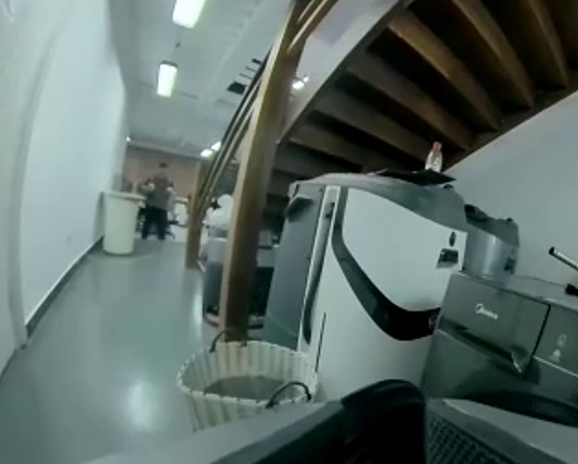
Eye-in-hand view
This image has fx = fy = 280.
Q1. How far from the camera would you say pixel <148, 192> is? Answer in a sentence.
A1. From where the picture was taken, pixel <148, 192> is about 4.30 meters away.

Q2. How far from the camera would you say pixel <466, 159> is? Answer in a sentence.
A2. From where the picture was taken, pixel <466, 159> is about 1.75 meters away.

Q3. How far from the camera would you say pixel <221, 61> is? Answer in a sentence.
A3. From where the picture was taken, pixel <221, 61> is about 3.23 meters away.

